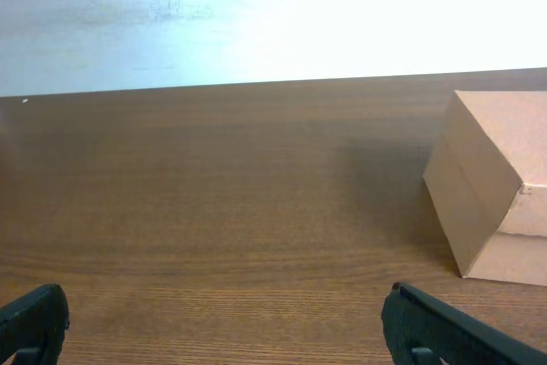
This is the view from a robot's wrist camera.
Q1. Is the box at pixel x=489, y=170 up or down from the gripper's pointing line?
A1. down

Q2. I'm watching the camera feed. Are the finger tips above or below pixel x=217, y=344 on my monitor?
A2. above

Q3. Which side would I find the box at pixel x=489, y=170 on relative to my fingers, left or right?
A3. right

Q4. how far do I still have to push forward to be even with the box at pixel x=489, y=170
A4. 0.144m

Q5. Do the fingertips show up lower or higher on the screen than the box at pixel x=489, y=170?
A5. lower

